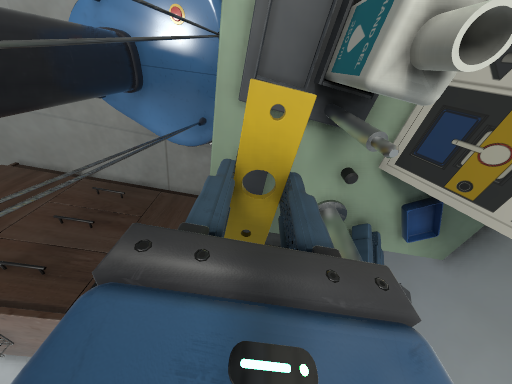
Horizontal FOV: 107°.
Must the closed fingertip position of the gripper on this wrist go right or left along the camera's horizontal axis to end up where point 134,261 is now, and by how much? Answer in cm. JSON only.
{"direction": "left", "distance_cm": 3.6}

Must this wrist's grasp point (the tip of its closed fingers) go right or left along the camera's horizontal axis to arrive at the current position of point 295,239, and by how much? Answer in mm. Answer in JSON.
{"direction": "right", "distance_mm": 17}

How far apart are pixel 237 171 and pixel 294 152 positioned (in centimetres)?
4.3

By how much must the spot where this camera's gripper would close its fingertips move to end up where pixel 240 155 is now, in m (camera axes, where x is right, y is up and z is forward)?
(-0.013, 0.017, -0.019)

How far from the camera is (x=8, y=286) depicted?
64.5 centimetres

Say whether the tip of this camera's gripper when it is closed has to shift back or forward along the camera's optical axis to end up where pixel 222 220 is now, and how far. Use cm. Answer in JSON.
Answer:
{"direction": "back", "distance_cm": 6.4}

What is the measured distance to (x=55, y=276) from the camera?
69.7cm

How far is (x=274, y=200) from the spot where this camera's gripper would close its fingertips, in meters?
0.020

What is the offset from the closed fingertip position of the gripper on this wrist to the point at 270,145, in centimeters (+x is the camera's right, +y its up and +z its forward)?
(0.8, 2.3, -2.4)

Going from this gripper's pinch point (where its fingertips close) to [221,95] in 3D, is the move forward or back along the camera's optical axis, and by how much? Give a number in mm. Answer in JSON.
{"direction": "forward", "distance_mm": 71}

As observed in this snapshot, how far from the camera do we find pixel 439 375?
0.045 meters

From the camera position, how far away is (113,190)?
1.060 meters

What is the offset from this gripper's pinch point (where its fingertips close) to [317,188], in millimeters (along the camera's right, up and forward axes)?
(92, -3, 139)

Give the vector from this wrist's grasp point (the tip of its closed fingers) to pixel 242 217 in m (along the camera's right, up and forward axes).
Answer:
(-0.014, -0.031, 0.013)

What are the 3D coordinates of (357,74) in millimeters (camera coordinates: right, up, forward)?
(66, 76, 124)

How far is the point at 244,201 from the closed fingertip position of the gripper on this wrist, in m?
0.021

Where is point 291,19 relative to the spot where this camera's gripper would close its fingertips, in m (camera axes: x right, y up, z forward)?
(0.031, 0.150, 0.023)

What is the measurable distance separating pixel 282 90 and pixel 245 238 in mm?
127

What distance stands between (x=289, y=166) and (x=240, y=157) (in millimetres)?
36

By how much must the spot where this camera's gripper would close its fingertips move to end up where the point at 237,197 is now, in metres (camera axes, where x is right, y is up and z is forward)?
(-0.017, -0.013, 0.001)
